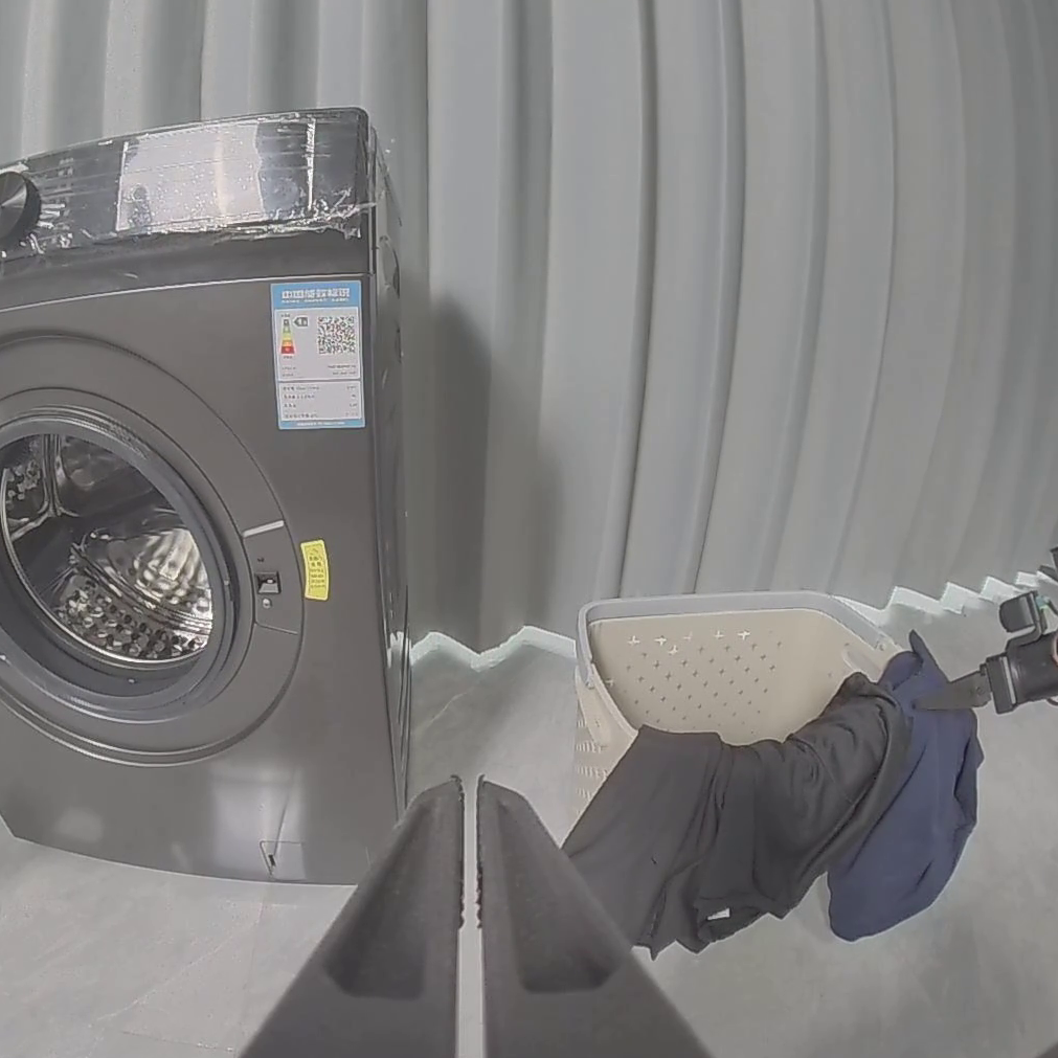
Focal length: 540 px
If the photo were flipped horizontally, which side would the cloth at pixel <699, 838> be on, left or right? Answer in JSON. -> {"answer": "left"}
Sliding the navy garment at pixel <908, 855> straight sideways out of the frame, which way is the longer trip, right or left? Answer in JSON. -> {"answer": "left"}
